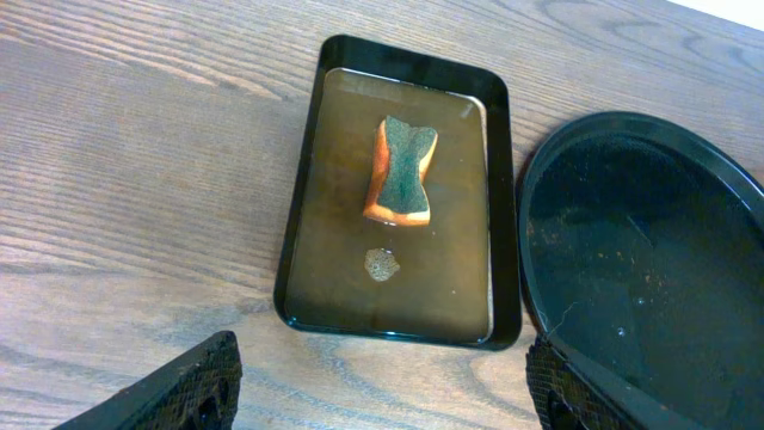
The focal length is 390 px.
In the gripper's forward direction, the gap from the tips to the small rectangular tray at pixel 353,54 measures 33.2 centimeters.
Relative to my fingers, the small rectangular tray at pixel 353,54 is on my left.
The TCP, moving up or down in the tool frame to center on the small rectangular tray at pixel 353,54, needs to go 4.8 centimeters up.
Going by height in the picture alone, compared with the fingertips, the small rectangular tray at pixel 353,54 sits higher.
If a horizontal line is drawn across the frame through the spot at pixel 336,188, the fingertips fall below it.
